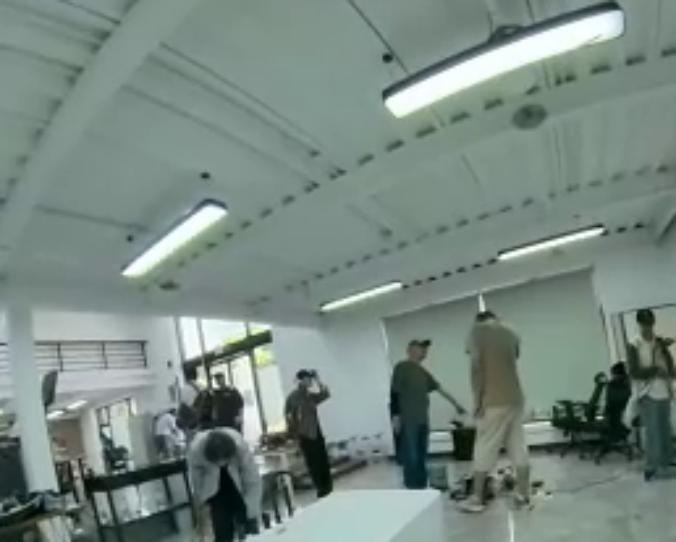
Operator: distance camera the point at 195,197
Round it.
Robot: 3.0 meters.
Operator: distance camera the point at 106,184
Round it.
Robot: 2.5 meters.
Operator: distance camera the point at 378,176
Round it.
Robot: 3.1 meters.
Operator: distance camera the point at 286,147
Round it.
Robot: 2.8 meters.
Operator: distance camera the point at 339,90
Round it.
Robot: 2.4 meters.
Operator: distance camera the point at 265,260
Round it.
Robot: 4.5 meters.
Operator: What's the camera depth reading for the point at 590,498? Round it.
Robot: 2.9 meters.
